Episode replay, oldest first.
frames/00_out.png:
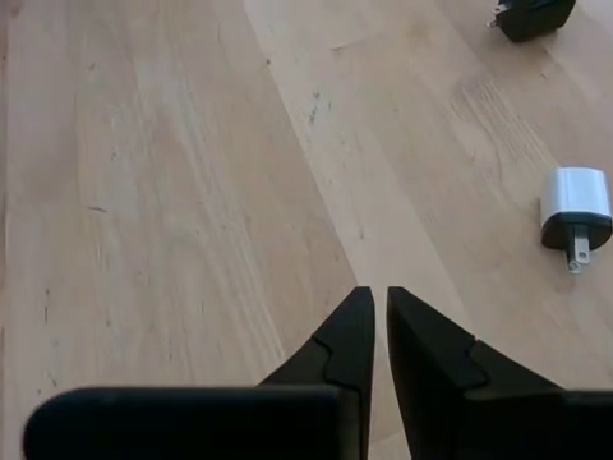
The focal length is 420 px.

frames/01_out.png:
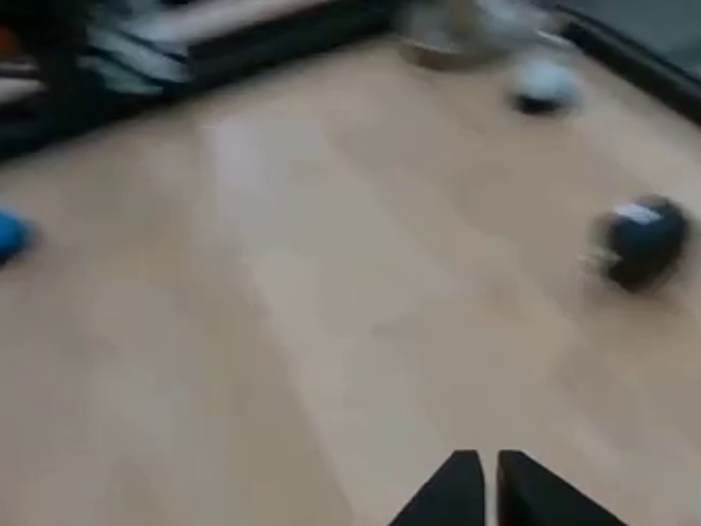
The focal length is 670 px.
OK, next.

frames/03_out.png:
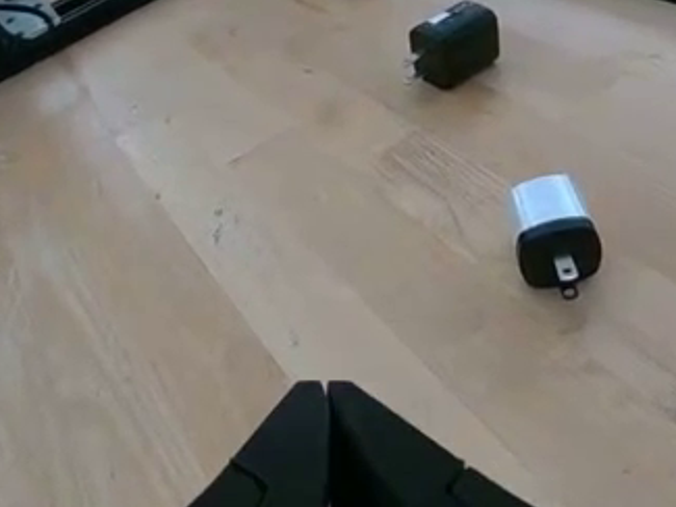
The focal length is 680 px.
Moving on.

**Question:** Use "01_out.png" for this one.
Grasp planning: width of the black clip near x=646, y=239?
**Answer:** 4.1cm

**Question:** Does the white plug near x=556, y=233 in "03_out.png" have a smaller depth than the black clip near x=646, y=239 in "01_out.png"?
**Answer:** yes

